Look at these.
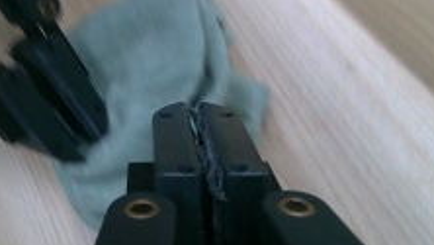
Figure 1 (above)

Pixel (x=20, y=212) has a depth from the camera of 15 cm.
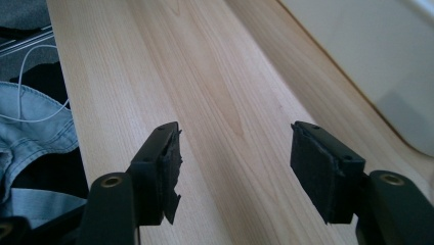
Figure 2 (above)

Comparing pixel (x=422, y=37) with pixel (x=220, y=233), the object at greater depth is pixel (x=220, y=233).
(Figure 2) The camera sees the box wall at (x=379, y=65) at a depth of 14 cm.
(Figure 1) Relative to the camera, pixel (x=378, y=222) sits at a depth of 15 cm.
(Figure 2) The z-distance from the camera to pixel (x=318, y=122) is 17 cm.
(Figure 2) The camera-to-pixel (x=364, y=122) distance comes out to 16 cm.
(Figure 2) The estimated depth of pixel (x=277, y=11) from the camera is 21 cm.
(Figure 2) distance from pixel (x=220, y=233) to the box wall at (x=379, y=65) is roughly 15 cm
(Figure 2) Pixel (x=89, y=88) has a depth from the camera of 20 cm.
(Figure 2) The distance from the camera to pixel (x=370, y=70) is 15 cm.
